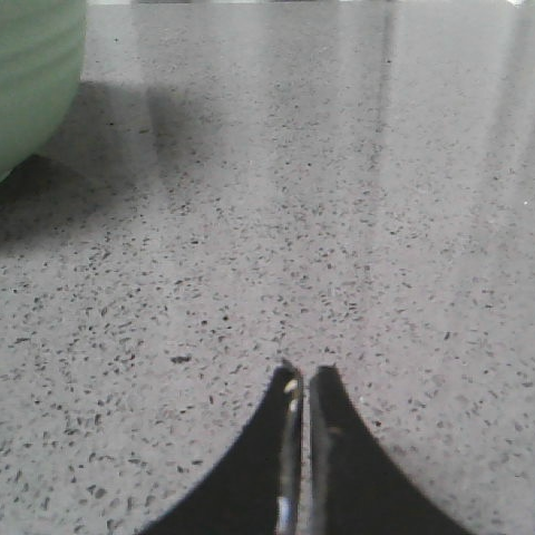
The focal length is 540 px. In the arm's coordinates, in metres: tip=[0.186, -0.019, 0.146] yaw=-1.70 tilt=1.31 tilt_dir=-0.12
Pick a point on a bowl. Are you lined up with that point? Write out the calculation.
Bowl: pixel (12, 50)
Spot straight below the gripper: (313, 495)
Gap right in the picture ~ -0.101 m
Gap up in the picture ~ 0.128 m
Picture right, in the arm's axes = (cos(yaw), sin(yaw)) = (cos(-1.70), sin(-1.70)) = (-0.129, -0.992)
Picture up, in the arm's axes = (-sin(yaw), cos(yaw)) = (0.992, -0.129)
Move = gap right * picture right + gap up * picture up = -0.101 * (-0.129, -0.992) + 0.128 * (0.992, -0.129) = (0.140, 0.084) m
Goal = tip + move = (0.186, -0.019) + (0.140, 0.084) = (0.326, 0.065) m
Distance to move = sqrt(0.140**2 + 0.084**2) = 0.163 m
Lined up (within 0.02 m)? 0.163 >= 0.02, so no
